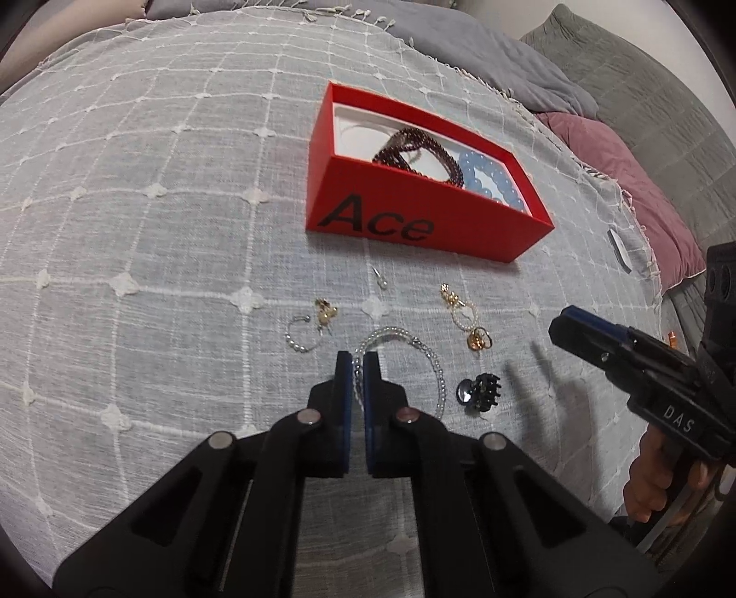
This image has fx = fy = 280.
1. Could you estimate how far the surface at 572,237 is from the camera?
0.30 metres
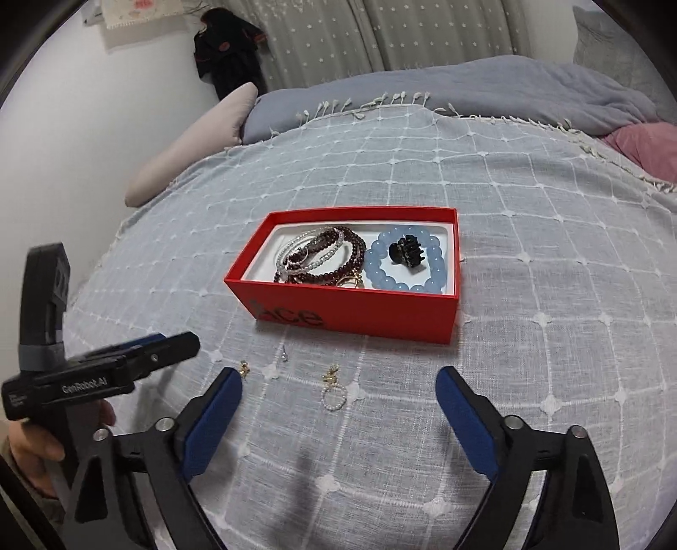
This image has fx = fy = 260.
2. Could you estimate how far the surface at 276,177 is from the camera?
0.45 metres
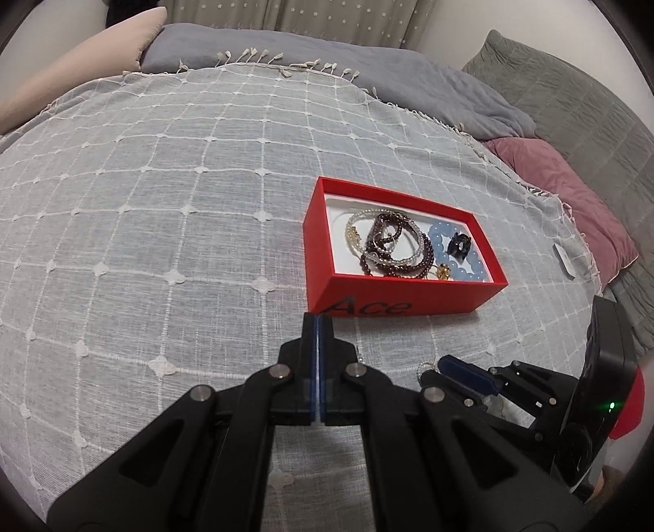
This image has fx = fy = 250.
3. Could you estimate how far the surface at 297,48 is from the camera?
0.55 metres
